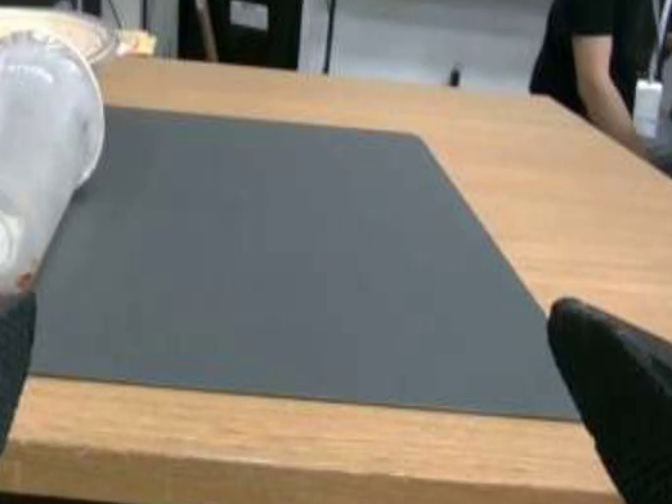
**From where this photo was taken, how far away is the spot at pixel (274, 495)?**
23.8 cm from the camera.

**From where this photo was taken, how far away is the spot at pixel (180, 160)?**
50.4 cm from the camera.

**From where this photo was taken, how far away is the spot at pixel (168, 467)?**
23.1 cm from the camera.

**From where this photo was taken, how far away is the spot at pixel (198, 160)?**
50.9 cm from the camera.

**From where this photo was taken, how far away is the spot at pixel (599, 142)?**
69.2 cm from the camera.

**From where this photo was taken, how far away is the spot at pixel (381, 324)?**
33.2 cm from the camera.

